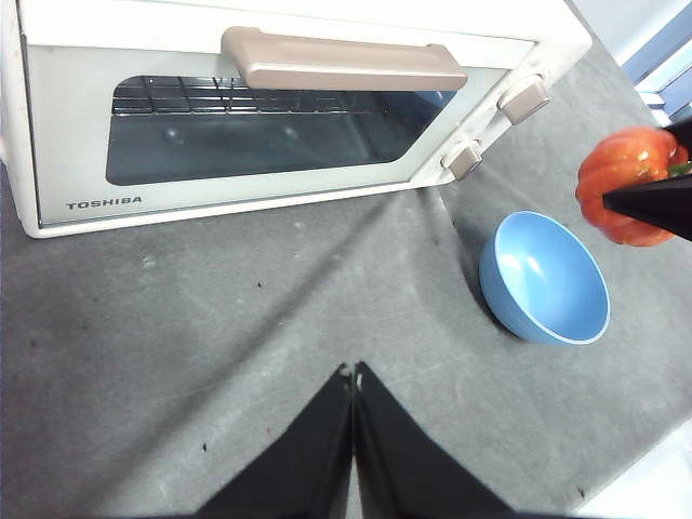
Input: To get the tool pointing straight at the beige handle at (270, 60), which way do I go and by how much?
Output: Left 3.7 cm / up 7.8 cm
